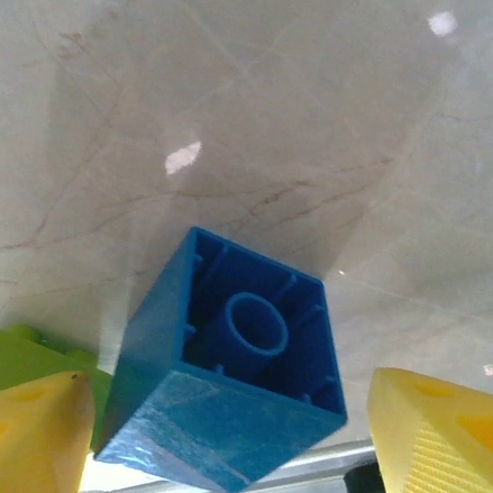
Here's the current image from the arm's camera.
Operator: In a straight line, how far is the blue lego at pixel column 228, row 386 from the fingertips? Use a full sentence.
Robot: The blue lego at pixel column 228, row 386 lies roughly 0.03 meters from the fingertips.
